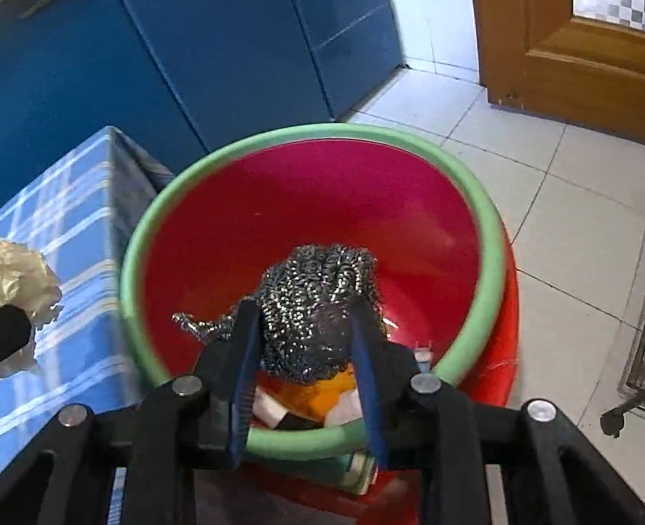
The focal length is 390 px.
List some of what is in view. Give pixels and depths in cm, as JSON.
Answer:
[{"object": "steel wool scourer", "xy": [318, 301], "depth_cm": 11.4}, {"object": "tiled floor", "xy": [559, 175], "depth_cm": 81.2}]

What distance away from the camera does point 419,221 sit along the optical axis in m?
0.318

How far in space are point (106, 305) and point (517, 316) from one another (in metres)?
0.259

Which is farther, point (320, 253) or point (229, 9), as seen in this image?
point (229, 9)

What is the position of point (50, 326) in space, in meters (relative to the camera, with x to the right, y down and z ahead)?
(-0.197, 0.054, 0.229)

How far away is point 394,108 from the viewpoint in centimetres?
112.0

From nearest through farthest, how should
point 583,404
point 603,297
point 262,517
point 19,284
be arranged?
point 19,284
point 262,517
point 583,404
point 603,297

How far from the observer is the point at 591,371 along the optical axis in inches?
22.43

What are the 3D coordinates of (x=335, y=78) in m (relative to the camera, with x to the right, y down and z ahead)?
(0.040, -0.519, 1.007)

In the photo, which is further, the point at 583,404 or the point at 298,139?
the point at 583,404

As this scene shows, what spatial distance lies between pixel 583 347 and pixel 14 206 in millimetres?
944

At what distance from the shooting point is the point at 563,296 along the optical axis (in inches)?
26.21

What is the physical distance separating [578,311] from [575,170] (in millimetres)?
390

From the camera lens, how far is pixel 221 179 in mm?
305

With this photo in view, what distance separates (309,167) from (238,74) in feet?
1.953

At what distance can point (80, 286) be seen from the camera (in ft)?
0.799

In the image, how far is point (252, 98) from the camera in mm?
844

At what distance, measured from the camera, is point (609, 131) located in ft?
2.656
